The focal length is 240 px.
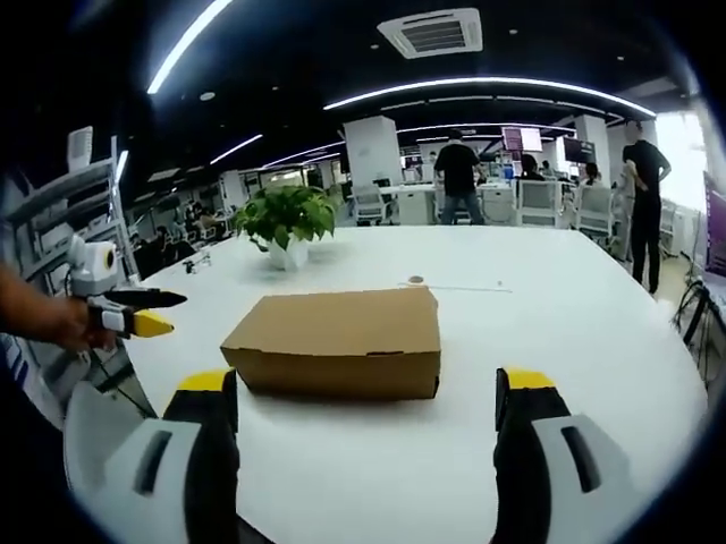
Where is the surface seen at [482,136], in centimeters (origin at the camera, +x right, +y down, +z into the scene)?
(320.8, -355.3, 516.8)

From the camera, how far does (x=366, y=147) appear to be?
5.292 m

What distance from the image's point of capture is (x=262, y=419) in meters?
0.263

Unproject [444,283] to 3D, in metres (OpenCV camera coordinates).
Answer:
(0.196, 0.039, 0.560)

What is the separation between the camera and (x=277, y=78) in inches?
98.19

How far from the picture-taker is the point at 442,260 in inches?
27.69

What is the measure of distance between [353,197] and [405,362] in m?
3.604

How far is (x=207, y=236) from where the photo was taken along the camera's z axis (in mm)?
5357

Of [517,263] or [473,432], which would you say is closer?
[473,432]

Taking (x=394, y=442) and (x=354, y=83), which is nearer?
(x=394, y=442)

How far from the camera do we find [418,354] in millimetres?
241

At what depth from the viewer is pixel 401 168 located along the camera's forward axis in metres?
5.369

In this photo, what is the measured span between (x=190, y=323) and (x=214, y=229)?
20.230 feet

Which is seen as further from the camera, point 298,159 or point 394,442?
point 298,159

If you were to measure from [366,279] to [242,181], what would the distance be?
6816mm

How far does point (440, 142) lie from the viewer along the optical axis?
5.465m

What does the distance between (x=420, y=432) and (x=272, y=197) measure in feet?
2.280

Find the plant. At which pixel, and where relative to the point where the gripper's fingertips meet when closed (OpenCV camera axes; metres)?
(290,222), offset (-0.243, -0.200, 0.600)
